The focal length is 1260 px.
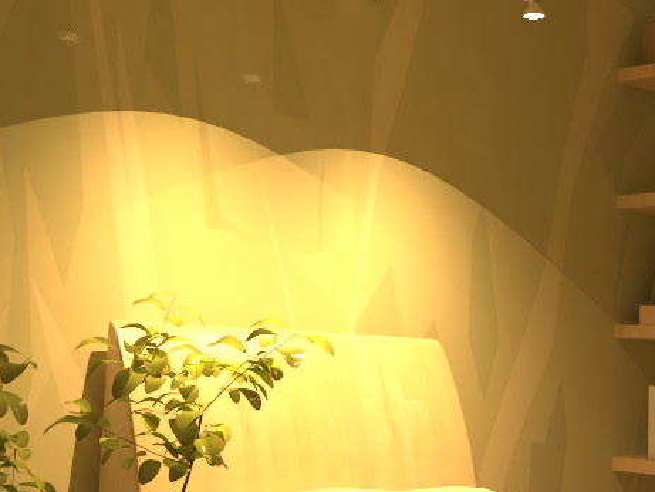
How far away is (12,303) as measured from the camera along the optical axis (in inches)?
99.7

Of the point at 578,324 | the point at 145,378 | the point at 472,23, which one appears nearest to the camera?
the point at 145,378

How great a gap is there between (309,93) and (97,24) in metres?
0.63

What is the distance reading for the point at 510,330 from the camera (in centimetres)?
362

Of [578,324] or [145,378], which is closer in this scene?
[145,378]

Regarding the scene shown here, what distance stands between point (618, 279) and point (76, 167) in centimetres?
198

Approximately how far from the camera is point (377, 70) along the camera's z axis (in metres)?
3.29

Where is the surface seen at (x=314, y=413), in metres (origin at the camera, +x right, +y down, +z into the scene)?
(-0.03, 0.38, 2.90)

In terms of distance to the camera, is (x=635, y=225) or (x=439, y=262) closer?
(x=439, y=262)

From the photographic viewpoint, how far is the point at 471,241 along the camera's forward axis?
11.5ft

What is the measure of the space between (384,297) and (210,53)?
2.63ft

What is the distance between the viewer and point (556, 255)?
3773 millimetres

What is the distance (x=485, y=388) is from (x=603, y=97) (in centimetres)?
105

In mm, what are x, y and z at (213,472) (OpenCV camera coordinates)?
(-239, 475, 2646)

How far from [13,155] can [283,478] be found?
2.99ft

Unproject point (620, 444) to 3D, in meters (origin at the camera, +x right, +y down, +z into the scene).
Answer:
(0.89, 0.61, 3.95)

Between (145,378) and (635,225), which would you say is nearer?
(145,378)

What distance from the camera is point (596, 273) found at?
390cm

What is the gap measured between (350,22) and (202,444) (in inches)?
54.5

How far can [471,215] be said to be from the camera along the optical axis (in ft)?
11.5

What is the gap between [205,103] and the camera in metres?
2.89

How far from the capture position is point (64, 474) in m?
2.60

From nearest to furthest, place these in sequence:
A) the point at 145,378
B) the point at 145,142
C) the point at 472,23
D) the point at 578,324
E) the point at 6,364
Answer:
the point at 6,364
the point at 145,378
the point at 145,142
the point at 472,23
the point at 578,324
